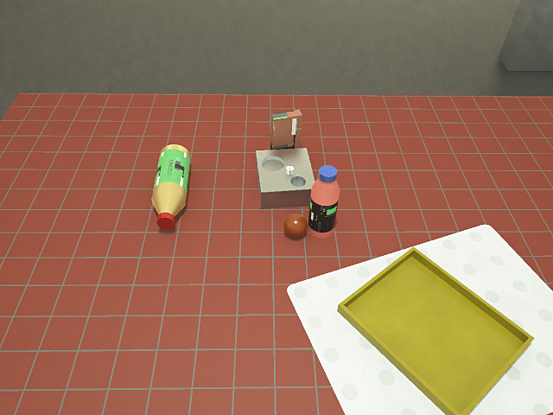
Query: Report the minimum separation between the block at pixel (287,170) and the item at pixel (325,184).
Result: 3.4cm.
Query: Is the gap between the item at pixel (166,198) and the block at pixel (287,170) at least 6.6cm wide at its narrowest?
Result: Yes.
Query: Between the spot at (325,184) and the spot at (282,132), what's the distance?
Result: 23.7cm.
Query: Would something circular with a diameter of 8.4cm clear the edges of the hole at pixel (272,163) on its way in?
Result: No.
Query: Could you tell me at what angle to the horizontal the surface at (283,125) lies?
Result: 90°.
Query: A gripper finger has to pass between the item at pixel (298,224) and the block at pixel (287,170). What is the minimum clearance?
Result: 4.6cm.
